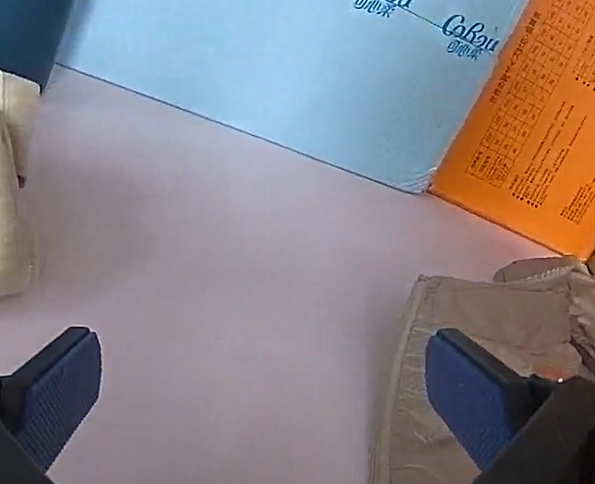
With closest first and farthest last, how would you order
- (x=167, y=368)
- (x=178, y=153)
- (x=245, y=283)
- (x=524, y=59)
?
(x=167, y=368) → (x=245, y=283) → (x=178, y=153) → (x=524, y=59)

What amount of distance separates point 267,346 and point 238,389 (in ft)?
0.12

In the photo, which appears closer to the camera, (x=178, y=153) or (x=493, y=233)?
(x=178, y=153)

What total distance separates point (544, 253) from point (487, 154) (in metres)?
0.11

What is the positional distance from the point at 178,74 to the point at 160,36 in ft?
0.11

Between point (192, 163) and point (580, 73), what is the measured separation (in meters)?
0.38

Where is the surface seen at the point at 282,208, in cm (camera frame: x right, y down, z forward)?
(-0.9, -2.1, 44.0)

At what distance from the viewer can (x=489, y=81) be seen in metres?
0.59

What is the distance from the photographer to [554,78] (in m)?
0.59

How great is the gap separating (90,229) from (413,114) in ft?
1.08

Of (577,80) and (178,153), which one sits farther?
(577,80)

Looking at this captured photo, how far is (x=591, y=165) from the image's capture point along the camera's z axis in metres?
0.63

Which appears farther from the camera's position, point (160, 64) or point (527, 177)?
point (527, 177)

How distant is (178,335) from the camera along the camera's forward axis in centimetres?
27.4

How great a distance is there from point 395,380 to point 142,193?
16.6 cm

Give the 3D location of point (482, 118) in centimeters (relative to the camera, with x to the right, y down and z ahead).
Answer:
(16.9, -10.9, 60.7)

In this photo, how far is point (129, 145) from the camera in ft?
1.36

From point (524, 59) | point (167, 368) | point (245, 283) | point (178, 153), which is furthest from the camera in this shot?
point (524, 59)

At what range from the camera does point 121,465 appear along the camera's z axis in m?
0.20

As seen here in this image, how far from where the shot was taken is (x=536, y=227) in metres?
0.65

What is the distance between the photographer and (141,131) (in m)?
0.44

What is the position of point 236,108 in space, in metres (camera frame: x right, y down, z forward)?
(-0.046, -0.102, 0.523)

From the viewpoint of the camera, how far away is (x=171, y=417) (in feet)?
0.76
